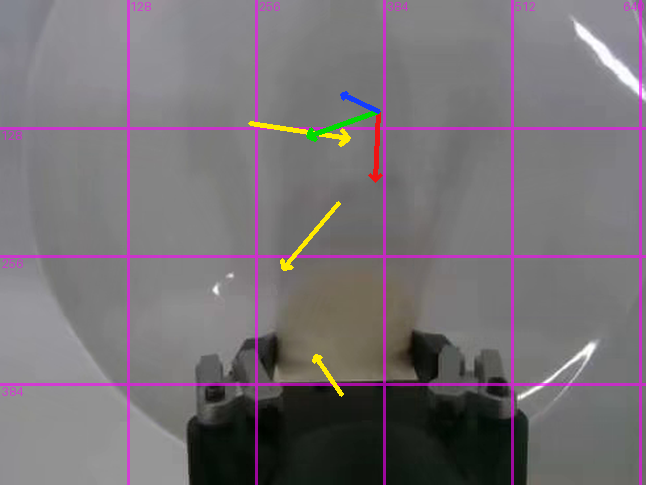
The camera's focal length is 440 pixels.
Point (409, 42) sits 0.235 metres from the camera.
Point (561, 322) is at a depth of 0.261 metres.
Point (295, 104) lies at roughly 0.235 metres from the camera.
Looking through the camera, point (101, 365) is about 0.244 metres away.
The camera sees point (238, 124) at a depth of 0.234 metres.
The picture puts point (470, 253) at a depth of 0.252 metres.
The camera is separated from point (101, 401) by 0.248 metres.
